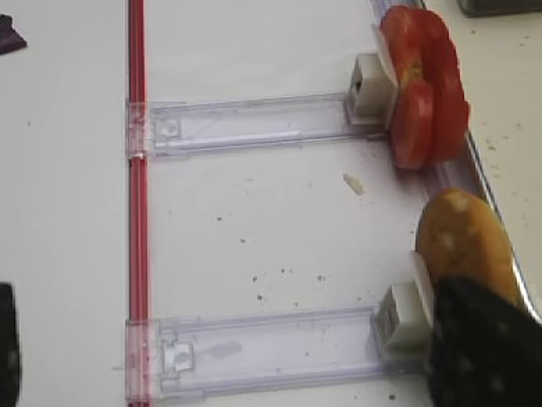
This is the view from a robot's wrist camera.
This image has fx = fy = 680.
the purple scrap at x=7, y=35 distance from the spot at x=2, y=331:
381 mm
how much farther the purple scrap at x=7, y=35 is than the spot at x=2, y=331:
332 mm
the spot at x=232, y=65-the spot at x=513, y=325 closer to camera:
The spot at x=513, y=325
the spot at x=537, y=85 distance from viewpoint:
426 mm
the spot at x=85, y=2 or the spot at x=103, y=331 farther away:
The spot at x=85, y=2
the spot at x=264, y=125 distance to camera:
409 mm
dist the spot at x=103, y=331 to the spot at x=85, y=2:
241 mm
